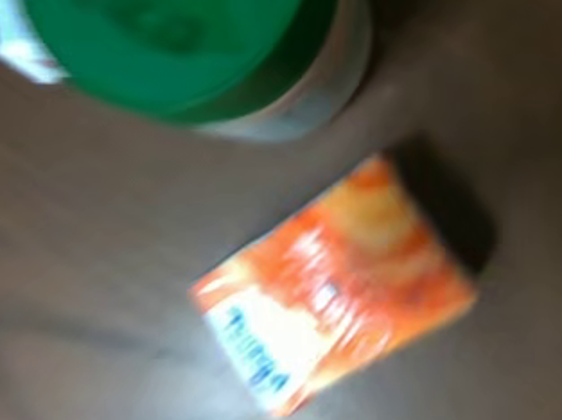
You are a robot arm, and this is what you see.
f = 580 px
the orange-red snack packet major axis length (centimeters)	7.2
the orange-red snack packet width estimate (centimeters)	4.7
the orange-red snack packet camera distance (centimeters)	16.9
